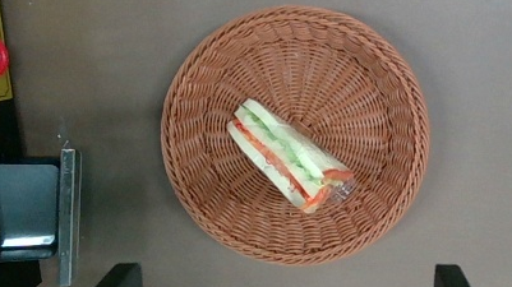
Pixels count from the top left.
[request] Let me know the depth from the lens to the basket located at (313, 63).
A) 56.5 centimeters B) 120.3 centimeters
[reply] A)
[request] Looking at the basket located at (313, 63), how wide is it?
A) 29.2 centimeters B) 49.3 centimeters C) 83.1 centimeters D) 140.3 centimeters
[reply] A)
